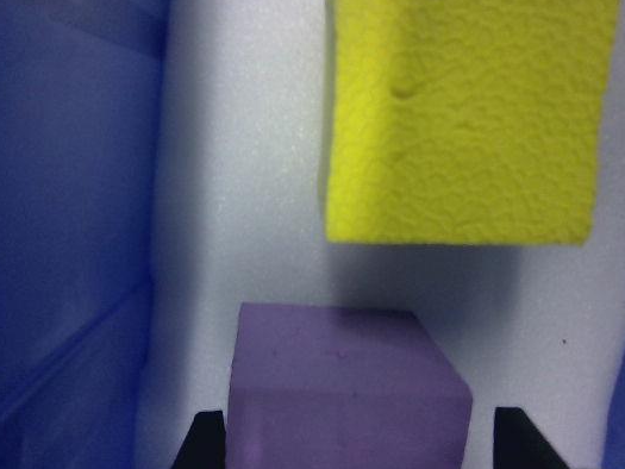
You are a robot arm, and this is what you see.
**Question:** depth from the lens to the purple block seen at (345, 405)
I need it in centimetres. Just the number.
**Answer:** 13.2

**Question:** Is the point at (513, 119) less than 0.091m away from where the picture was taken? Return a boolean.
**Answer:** False

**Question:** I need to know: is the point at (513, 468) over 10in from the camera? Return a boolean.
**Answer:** False

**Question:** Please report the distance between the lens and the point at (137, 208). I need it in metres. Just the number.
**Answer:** 0.171

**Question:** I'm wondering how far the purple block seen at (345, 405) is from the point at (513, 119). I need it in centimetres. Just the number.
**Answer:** 7.6

